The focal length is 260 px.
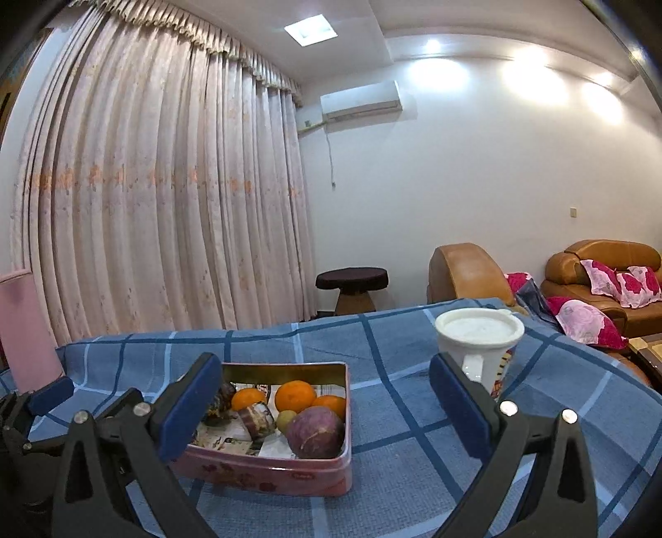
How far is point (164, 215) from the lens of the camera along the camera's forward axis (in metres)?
1.131

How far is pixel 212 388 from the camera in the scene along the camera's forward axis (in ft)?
0.313

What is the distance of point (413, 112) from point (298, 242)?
1760mm

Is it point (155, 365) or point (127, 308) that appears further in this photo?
point (127, 308)

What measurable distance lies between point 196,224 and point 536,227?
281.0 centimetres

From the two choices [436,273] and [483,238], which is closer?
[436,273]

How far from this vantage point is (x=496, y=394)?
19.4cm

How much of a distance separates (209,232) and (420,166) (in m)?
1.931

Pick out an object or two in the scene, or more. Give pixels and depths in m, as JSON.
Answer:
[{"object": "white mug", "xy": [479, 345], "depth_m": 0.182}, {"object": "purple round fruit", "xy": [315, 431], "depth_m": 0.172}, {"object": "pink tin", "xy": [265, 472], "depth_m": 0.145}]

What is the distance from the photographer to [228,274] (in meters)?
1.578

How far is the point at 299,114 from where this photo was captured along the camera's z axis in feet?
7.760

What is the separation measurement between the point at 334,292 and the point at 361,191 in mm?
1079

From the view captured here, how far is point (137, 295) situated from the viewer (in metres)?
1.022

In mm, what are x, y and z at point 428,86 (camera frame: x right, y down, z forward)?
(1059, -1990, 1817)

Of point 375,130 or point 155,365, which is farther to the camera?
point 375,130

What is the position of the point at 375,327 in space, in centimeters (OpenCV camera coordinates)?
(7.8, 6.5, 36.4)

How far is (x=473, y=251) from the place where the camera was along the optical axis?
120.3cm

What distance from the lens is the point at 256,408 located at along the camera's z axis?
0.723 feet
